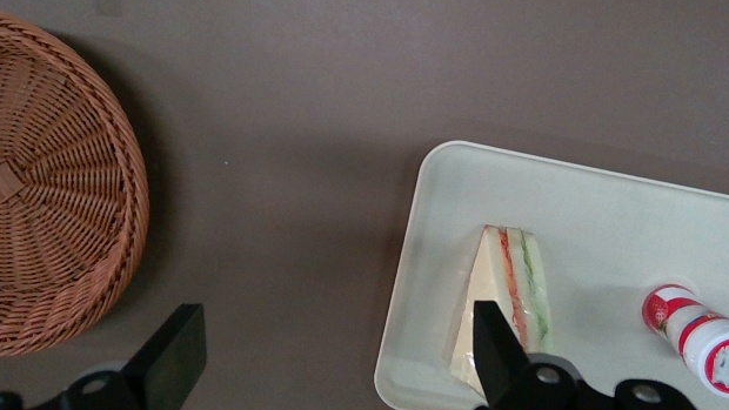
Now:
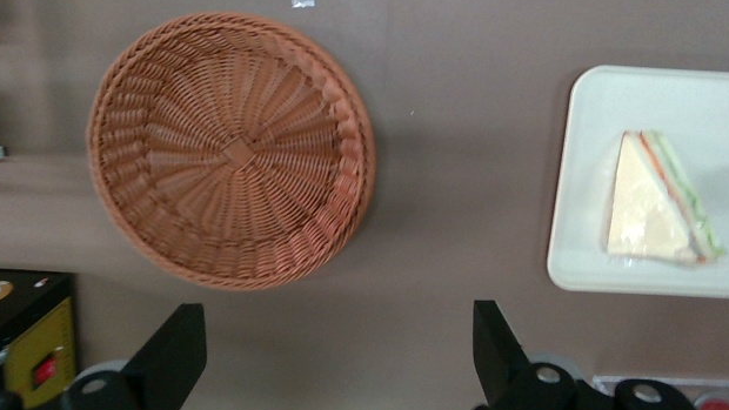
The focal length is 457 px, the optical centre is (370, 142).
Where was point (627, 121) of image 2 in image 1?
[490, 213]
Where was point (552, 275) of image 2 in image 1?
[378, 391]
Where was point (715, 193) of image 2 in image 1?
[593, 318]
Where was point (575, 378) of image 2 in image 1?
on the gripper
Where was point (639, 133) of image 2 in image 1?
[502, 230]
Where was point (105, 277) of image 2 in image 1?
out of view
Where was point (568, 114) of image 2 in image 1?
[417, 193]
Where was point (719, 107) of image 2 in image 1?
[604, 212]
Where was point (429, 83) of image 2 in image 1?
[250, 131]
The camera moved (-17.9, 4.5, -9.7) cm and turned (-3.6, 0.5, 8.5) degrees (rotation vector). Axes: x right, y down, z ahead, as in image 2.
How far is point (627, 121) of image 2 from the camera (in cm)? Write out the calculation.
In image 1: (490, 213)
Lens distortion: small
Corrected for the turn = (490, 213) rotated by (3.6, -0.5, -8.5) degrees = (492, 166)
Parallax in x = 492 - 627 = -135 px
Pixels from centre = 492 - 370 = 122 px
Depth = (focal length * move right - pixels from centre * move ahead) / parallax = (457 * (-17.9) - 122 * (-9.7)) / (-135) = (-8180.3 - (-1183.4)) / (-135) = -6996.9 / (-135) = 51.8 cm
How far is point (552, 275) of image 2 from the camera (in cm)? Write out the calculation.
In image 1: (378, 391)
Lens distortion: small
Corrected for the turn = (378, 391) rotated by (3.6, -0.5, -8.5) degrees = (407, 351)
Parallax in x = 407 - 552 = -145 px
Pixels from centre = 407 - 370 = 37 px
Depth = (focal length * move right - pixels from centre * move ahead) / parallax = (457 * (-17.9) - 37 * (-9.7)) / (-145) = (-8180.3 - (-358.9)) / (-145) = -7821.4 / (-145) = 53.9 cm
